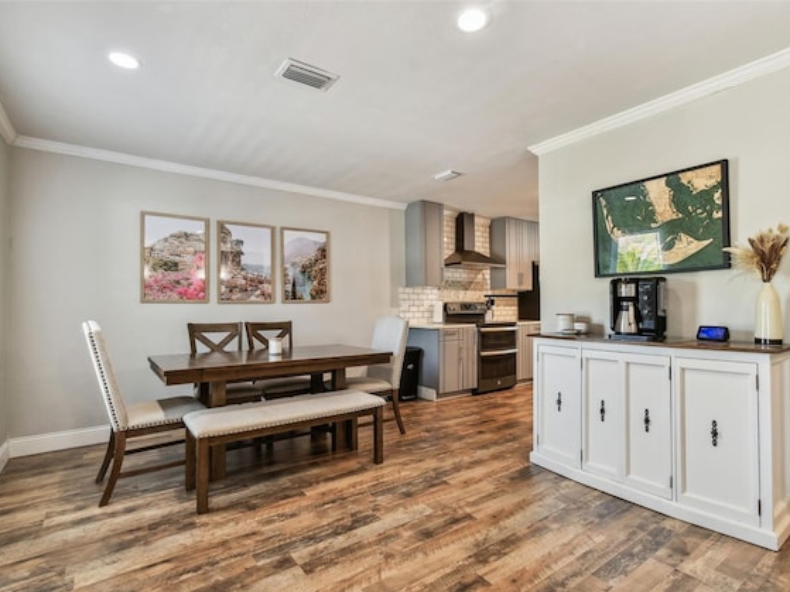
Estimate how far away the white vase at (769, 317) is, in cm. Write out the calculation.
Endpoints: (769, 282), (768, 344)
Actual span ≈ 33.0 cm
Span in pixels = sqrt((769 - 768)^2 + (344 - 282)^2) = 62 px
Focal length ≈ 410 px
Depth = focal length * actual span / span in pixels = 410 * 33.0 / 62 = 218.2 cm
